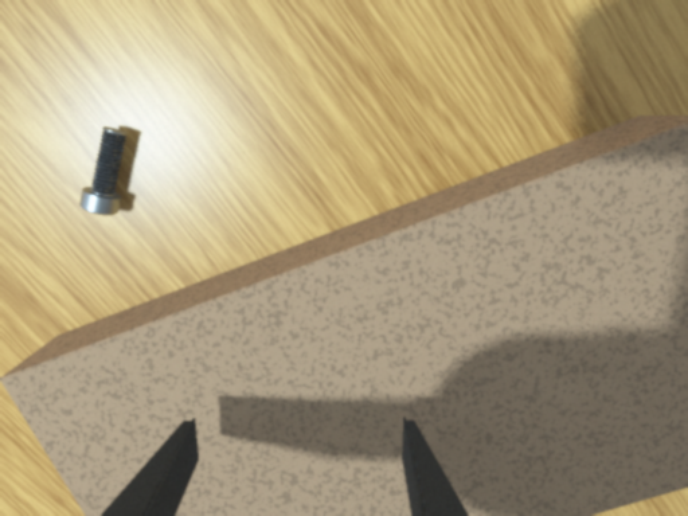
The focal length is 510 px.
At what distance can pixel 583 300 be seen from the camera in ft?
0.498

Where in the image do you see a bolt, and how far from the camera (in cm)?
(105, 175), 17.0 cm

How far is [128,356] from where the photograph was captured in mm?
159

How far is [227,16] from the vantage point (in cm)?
16.5

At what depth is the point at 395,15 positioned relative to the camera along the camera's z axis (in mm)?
164

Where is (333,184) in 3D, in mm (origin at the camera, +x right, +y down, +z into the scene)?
(-4, -26, 179)

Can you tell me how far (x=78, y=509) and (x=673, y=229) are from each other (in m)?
0.249

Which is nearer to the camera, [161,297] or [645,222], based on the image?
[645,222]

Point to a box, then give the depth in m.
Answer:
[421, 327], 0.155 m

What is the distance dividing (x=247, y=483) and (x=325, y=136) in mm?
120

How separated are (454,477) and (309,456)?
0.049 meters

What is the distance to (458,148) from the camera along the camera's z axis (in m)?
0.175

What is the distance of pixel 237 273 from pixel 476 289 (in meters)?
0.081

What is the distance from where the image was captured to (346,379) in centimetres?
16.0

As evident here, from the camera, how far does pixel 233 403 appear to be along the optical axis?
16.3 cm

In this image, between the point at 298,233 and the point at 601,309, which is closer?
the point at 601,309

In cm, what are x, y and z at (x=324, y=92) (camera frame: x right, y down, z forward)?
(-0.7, -5.6, 17.0)

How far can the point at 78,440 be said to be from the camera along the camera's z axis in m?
0.168
